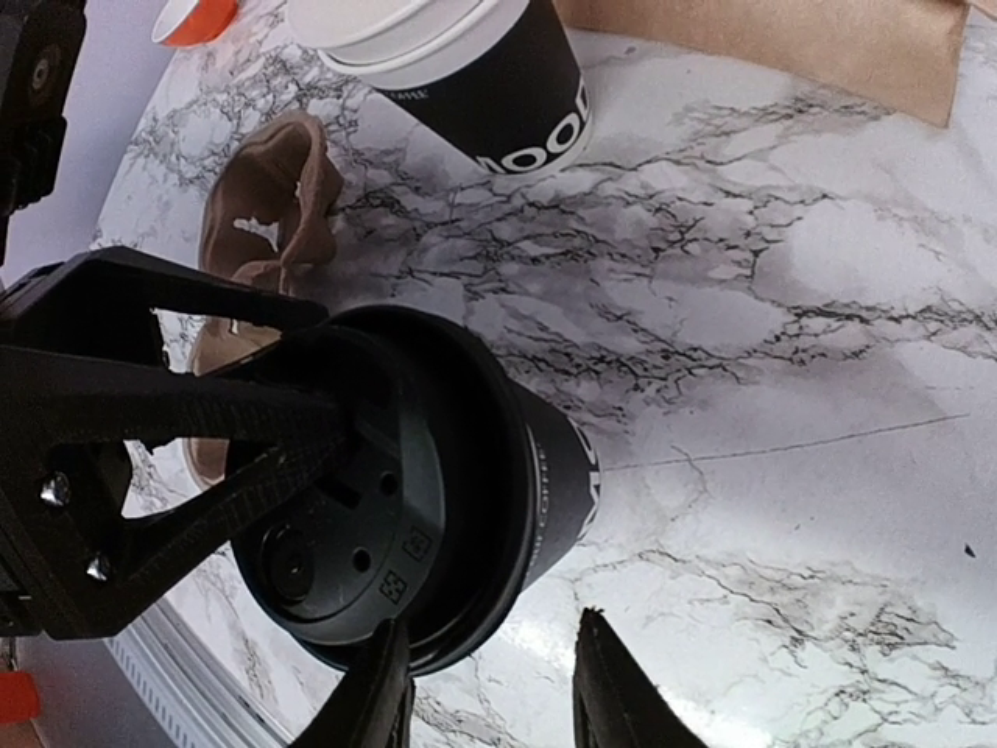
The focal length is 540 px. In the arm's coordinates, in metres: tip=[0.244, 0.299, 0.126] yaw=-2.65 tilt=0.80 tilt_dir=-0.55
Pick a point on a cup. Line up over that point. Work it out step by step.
Cup: at (465, 490)
Going straight down, the gripper lands at: (626, 559)
Gap right in the image ≈ -0.005 m
Gap up in the image ≈ 0.030 m
Image right, in the arm's axes = (cos(yaw), sin(yaw)) = (cos(-2.65), sin(-2.65)) = (-0.882, -0.472)
Image up, in the arm's axes = (-sin(yaw), cos(yaw)) = (0.472, -0.882)
Move = gap right × image right + gap up × image up = -0.005 × (-0.882, -0.472) + 0.030 × (0.472, -0.882) = (0.019, -0.024) m
New position = tip + move = (0.244, 0.299) + (0.019, -0.024) = (0.263, 0.275) m
Distance to move = √(0.019² + (-0.024)²) = 0.031 m
Lined up before the move (within 0.02 m)? 0.031 ≥ 0.02, so no
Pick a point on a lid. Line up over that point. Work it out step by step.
Lid: at (362, 31)
Going straight down, the gripper lands at: (626, 559)
Gap right in the image ≈ -0.032 m
Gap up in the image ≈ 0.152 m
Image right, in the arm's axes = (cos(yaw), sin(yaw)) = (cos(-2.65), sin(-2.65)) = (-0.882, -0.472)
Image up, in the arm's axes = (-sin(yaw), cos(yaw)) = (0.472, -0.882)
Move = gap right × image right + gap up × image up = -0.032 × (-0.882, -0.472) + 0.152 × (0.472, -0.882) = (0.100, -0.119) m
New position = tip + move = (0.244, 0.299) + (0.100, -0.119) = (0.344, 0.180) m
Distance to move = √(0.100² + (-0.119)²) = 0.155 m
Lined up before the move (within 0.02 m)? 0.155 ≥ 0.02, so no
